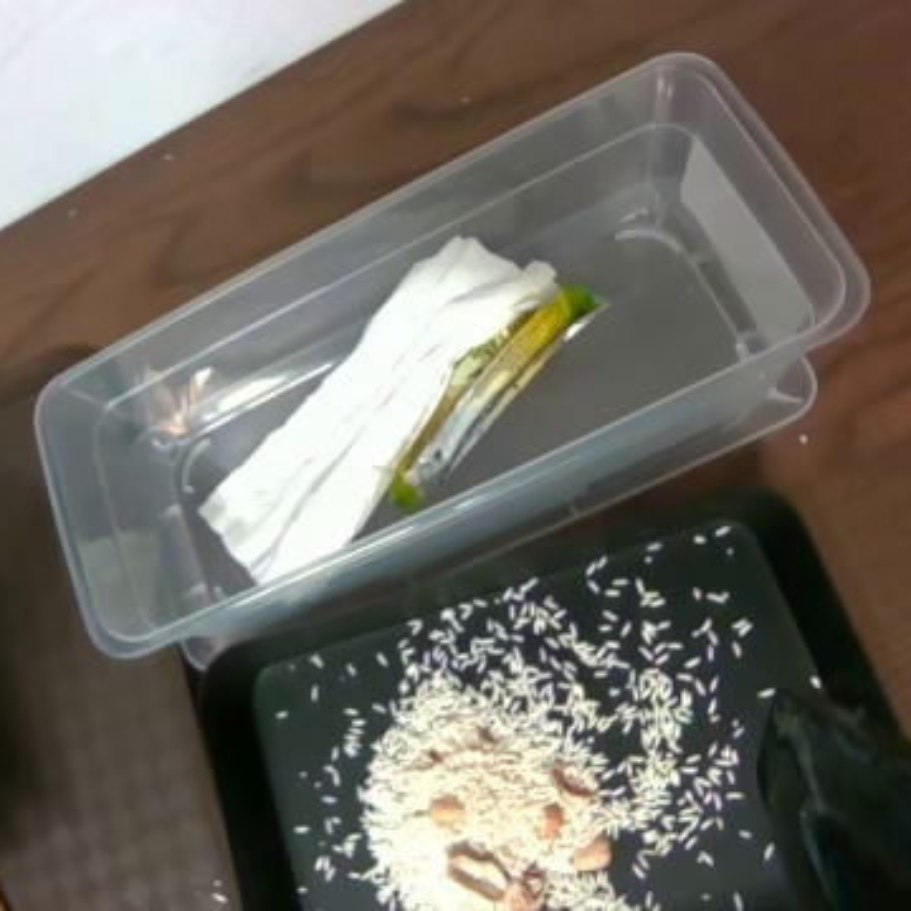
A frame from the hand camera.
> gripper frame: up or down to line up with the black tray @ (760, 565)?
Down
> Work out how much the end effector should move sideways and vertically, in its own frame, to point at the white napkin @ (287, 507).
Left 0.030 m, down 0.124 m
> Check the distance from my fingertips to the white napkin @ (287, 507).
~0.315 m
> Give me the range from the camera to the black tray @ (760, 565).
~0.356 m
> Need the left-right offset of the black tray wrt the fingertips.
Right 0.180 m
